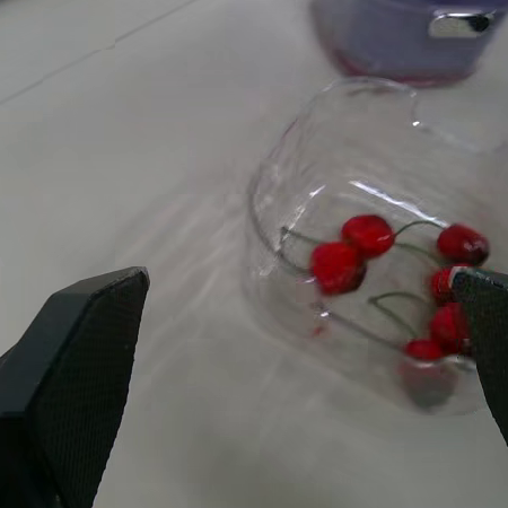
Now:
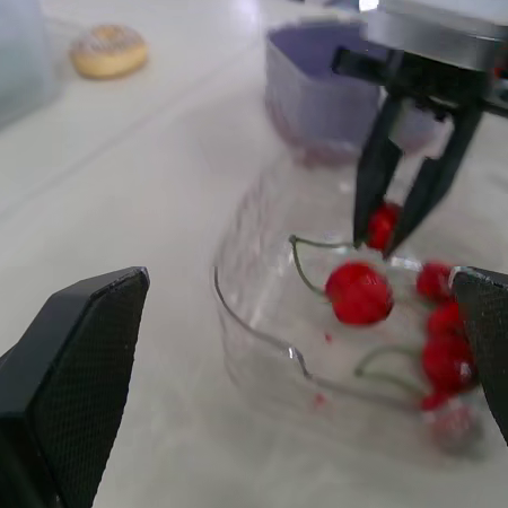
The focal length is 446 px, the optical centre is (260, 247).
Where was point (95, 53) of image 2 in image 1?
out of view
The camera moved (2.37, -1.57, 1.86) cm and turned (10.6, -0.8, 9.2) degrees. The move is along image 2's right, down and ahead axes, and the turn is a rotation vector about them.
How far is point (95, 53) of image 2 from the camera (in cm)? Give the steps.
Same point in image 1: out of view, so can't triangulate
Estimated depth ≈ 47.6 cm
